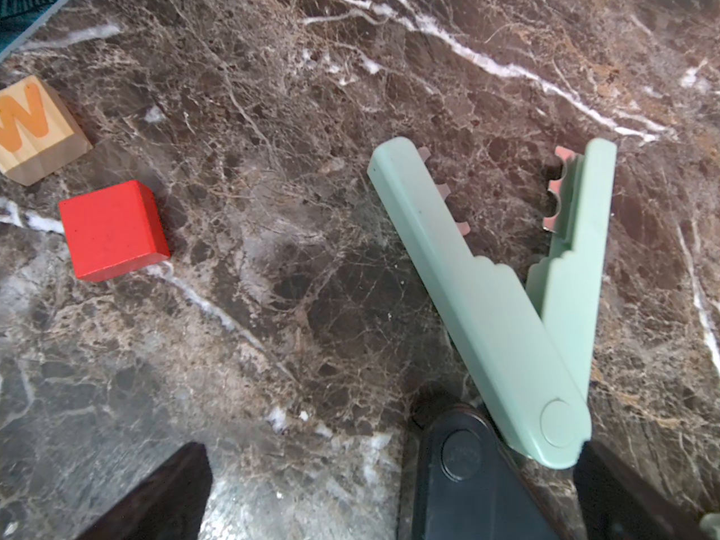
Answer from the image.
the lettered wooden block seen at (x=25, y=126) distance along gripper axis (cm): 9.2
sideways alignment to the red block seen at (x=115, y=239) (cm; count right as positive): -10.6
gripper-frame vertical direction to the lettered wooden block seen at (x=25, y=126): up
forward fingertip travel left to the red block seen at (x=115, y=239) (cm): 7.0
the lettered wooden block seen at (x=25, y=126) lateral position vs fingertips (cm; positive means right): -14.5
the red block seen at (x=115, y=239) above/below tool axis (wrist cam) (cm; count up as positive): 2.4
